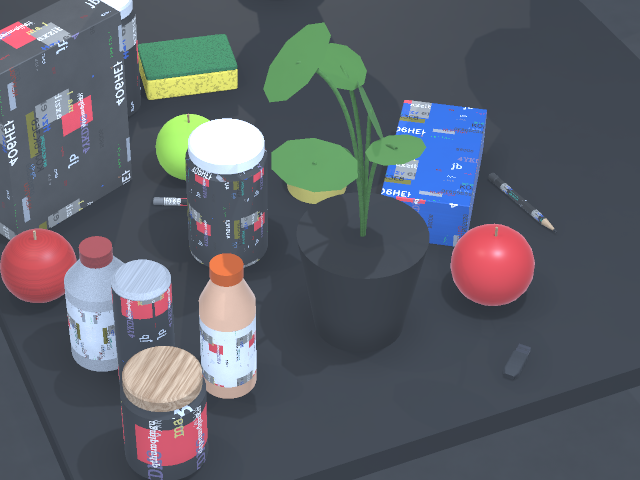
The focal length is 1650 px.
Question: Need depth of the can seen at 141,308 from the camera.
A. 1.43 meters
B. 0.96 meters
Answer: A

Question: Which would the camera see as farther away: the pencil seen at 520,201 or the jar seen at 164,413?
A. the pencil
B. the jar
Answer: A

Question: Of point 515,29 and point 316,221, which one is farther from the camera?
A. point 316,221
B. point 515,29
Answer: B

